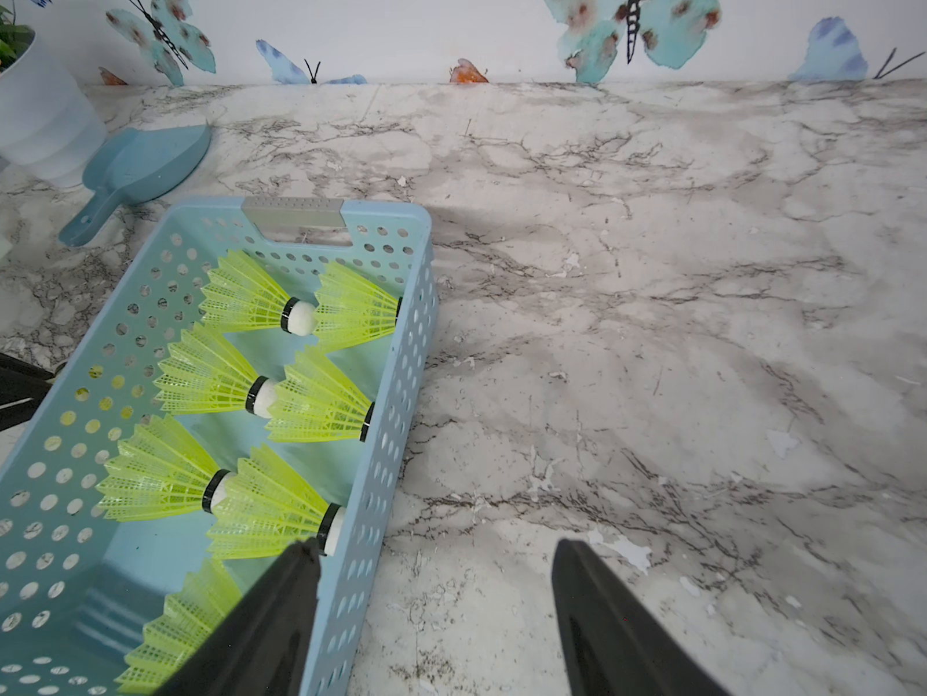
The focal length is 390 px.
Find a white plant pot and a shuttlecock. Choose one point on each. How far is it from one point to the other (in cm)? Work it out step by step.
White plant pot: at (29, 114), depth ≈ 41.0 cm
Shuttlecock: at (211, 380), depth ≈ 26.1 cm
Difference across the image ≈ 37.0 cm
Depth difference = 41.0 − 26.1 = 14.9 cm
Distance = √(difference across the image² + depth difference²) = √(37.0² + 14.9²) = 39.9 cm
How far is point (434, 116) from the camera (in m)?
0.415
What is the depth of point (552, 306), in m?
0.290
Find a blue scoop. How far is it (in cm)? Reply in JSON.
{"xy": [149, 151], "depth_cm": 47.7}
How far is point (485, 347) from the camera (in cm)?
28.5
